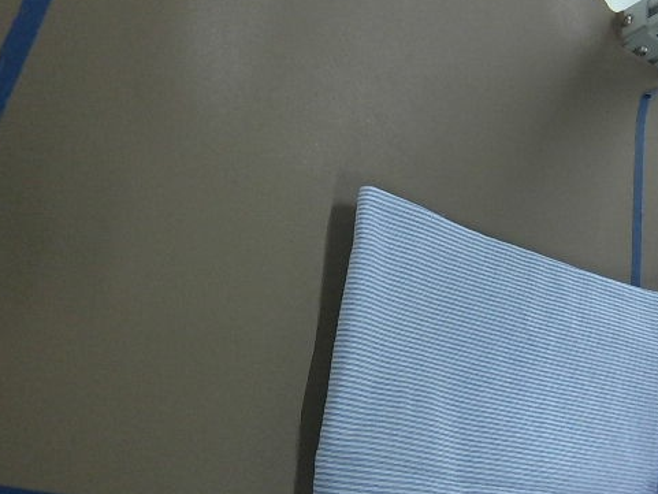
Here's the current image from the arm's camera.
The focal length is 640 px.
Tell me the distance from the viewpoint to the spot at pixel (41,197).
262 mm.

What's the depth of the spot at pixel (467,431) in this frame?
338 mm.

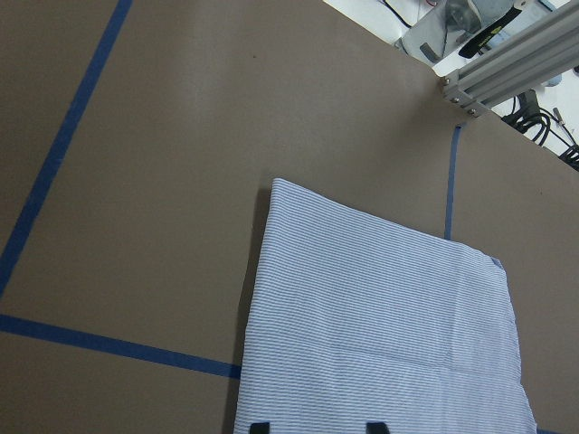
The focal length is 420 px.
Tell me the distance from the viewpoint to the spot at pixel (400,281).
434 mm.

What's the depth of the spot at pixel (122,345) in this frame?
297 mm.

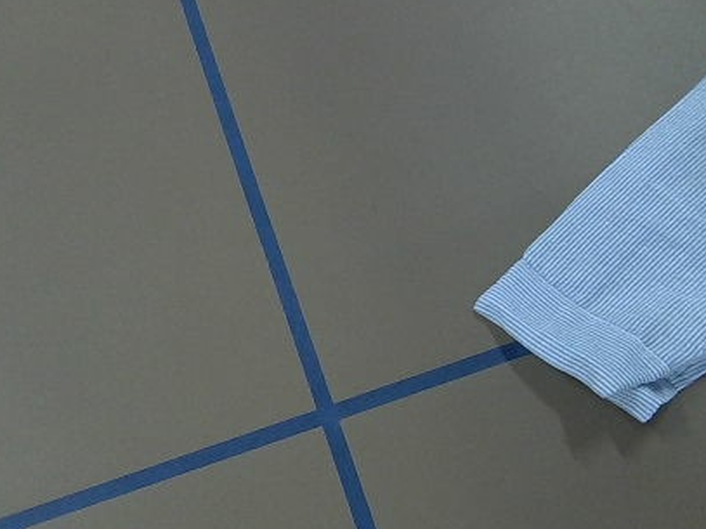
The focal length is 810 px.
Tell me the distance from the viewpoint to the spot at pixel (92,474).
450 mm.

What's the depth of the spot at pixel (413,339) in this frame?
474 mm.

